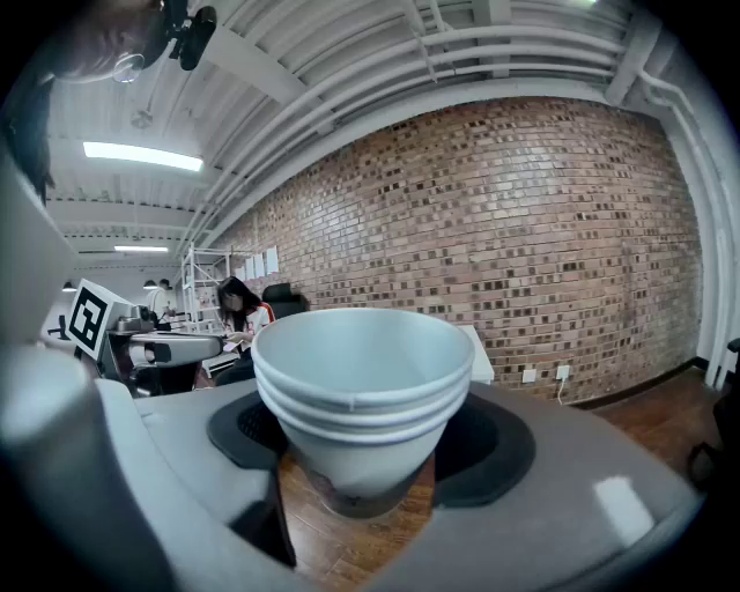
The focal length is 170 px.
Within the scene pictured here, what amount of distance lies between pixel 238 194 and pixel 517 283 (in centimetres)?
315.3

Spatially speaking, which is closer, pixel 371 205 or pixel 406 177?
pixel 406 177

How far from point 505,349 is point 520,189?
37.85 inches

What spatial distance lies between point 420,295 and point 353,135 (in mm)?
1413

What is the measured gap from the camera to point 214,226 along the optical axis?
2562 millimetres

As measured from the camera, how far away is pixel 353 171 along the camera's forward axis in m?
1.223

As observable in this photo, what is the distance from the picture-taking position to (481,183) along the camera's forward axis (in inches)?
33.49

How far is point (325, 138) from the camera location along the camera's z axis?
1.305 meters

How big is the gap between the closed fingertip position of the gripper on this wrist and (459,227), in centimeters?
109.0

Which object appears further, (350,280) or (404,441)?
(350,280)

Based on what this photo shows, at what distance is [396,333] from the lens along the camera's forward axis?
9.4 cm

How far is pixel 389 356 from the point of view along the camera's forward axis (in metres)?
0.094

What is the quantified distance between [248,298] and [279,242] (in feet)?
2.536

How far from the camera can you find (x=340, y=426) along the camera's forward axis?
42 mm

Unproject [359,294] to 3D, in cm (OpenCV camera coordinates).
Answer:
(-7.7, 2.1, 128.4)

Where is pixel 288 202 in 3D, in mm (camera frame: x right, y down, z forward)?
(-815, -893, 1567)

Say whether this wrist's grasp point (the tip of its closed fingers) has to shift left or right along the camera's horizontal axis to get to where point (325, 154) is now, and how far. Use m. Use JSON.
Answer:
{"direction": "left", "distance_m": 0.389}

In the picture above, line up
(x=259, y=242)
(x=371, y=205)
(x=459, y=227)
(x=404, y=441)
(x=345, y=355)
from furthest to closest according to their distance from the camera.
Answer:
(x=259, y=242), (x=371, y=205), (x=459, y=227), (x=345, y=355), (x=404, y=441)

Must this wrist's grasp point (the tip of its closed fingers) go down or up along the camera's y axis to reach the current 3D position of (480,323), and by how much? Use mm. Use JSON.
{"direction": "down", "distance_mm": 136}

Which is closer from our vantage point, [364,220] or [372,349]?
[372,349]

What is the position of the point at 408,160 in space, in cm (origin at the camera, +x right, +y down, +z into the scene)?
(27.1, -90.7, 103.0)

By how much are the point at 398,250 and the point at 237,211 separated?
249.8 cm

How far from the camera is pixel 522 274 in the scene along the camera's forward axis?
80.7 centimetres

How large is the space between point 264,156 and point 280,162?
11.87 inches

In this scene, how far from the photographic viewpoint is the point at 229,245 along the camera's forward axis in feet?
7.379

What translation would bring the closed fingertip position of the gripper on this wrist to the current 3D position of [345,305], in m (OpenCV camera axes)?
(-0.181, 0.058, 1.237)

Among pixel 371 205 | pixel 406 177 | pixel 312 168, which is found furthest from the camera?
pixel 312 168
